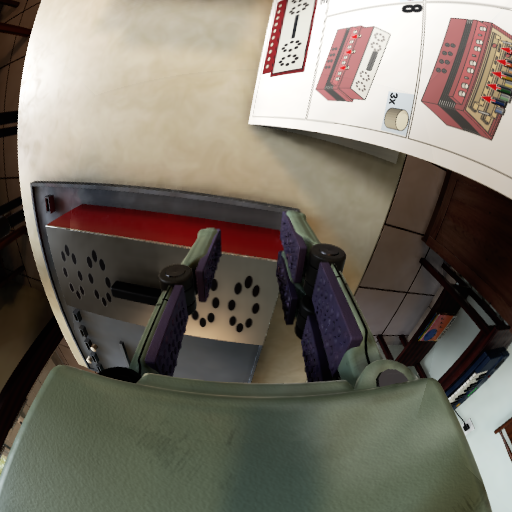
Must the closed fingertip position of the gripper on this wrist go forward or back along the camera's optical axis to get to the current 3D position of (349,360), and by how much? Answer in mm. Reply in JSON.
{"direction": "back", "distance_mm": 79}

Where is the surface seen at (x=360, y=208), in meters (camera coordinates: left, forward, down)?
(-0.138, 0.289, -0.063)

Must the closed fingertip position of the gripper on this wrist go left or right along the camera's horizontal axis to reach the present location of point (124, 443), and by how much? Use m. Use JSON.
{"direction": "left", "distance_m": 0.016}

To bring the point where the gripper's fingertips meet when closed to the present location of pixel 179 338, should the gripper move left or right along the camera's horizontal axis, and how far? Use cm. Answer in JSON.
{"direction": "left", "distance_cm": 2.4}

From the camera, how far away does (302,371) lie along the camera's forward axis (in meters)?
0.46

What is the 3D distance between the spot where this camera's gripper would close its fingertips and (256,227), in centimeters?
16.4

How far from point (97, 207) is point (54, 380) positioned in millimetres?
309

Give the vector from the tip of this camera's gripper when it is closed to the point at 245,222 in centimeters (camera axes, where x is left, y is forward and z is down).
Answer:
(0.9, 16.1, -4.2)

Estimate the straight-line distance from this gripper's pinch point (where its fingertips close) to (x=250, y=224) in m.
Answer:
0.17

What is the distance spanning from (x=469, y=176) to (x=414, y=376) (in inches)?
3.95

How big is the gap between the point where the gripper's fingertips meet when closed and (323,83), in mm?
142

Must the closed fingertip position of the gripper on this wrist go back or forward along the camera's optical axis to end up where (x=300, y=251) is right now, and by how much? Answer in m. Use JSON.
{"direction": "back", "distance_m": 0.035}

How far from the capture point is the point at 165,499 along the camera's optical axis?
1.8 centimetres

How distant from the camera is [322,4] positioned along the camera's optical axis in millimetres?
114

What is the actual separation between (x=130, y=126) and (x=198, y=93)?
94 millimetres

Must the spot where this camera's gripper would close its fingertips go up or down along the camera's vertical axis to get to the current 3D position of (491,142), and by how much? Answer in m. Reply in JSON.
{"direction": "up", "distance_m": 0.053}

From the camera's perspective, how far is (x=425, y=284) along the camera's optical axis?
1.34 m

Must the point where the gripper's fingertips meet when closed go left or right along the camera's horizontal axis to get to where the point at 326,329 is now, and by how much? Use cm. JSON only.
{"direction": "right", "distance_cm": 2.6}

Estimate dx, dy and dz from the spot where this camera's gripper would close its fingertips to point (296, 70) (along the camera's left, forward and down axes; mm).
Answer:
(-39, 30, -162)

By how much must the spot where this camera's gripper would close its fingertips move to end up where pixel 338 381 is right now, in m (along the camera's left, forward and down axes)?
(-0.021, -0.088, 0.025)
